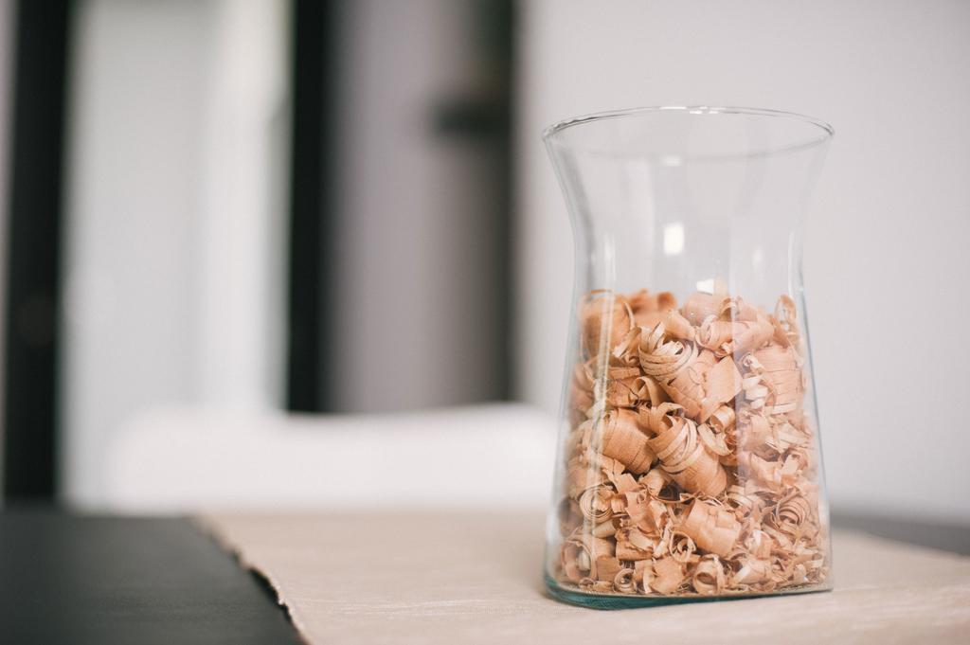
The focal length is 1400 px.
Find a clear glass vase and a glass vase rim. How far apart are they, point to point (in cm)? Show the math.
Clear glass vase: pixel (687, 363), depth ≈ 53.4 cm
Glass vase rim: pixel (695, 112), depth ≈ 56.2 cm
Offset across the image ≈ 10.1 cm
Depth offset = 56.2 - 53.4 = 2.8 cm
Distance = sqrt(offset across the image^2 + depth offset^2) = sqrt(10.1^2 + 2.8^2) = 10.5 cm
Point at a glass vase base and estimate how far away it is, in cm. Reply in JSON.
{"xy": [660, 600], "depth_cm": 53.2}
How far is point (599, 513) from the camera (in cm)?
54.3
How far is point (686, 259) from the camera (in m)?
0.57
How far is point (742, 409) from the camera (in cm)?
53.7
